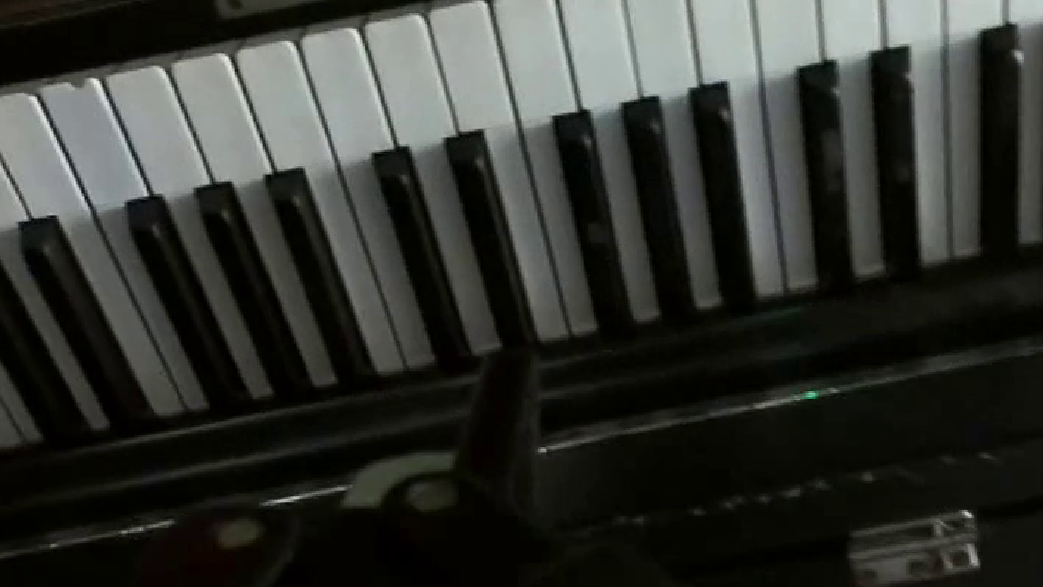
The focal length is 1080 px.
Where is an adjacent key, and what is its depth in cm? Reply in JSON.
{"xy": [150, 219], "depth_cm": 40.8}
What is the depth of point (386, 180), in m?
0.412
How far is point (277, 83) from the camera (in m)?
0.393
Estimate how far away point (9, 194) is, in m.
0.403
